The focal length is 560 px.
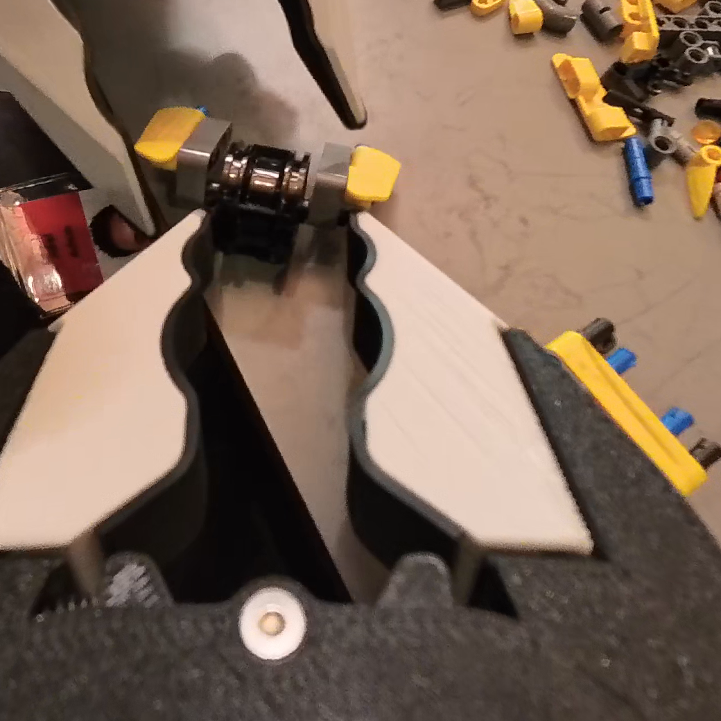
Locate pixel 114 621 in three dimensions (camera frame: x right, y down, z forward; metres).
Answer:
(-0.024, 0.024, 0.054)

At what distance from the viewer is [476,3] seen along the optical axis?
0.19 meters

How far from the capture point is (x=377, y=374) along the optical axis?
0.09 metres

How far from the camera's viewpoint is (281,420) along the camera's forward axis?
0.14 metres

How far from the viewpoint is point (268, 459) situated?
0.15 metres

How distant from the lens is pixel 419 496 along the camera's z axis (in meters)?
0.07

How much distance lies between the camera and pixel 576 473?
79 mm

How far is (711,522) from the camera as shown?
154 mm

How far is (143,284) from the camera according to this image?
0.10 metres

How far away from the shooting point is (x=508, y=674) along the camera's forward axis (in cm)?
5.6
